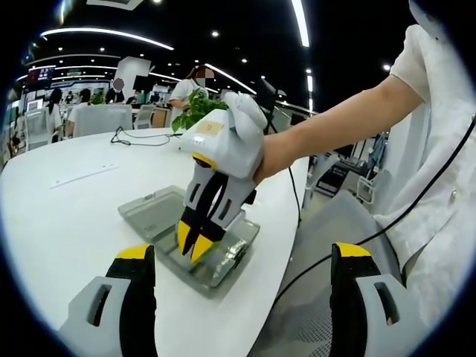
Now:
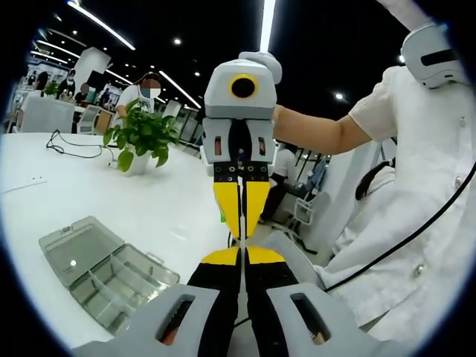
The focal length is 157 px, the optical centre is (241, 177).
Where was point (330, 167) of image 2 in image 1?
[389, 144]
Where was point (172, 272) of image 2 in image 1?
[254, 224]
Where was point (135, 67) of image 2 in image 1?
[179, 64]
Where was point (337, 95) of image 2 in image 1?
[387, 65]
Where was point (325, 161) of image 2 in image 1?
[384, 138]
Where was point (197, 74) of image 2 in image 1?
[244, 60]
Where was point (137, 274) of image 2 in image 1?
hidden
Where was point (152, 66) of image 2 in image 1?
[196, 61]
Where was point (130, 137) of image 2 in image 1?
hidden
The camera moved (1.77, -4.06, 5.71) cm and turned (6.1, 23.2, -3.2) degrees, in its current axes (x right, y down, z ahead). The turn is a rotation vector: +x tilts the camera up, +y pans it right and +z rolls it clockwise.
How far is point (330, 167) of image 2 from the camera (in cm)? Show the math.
In image 1: (389, 144)
Lens distortion: too large to triangulate
Depth ≈ 252.0 cm
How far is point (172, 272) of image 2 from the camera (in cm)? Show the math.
In image 1: (254, 224)
Lens distortion: too large to triangulate
Depth ≈ 20.1 cm
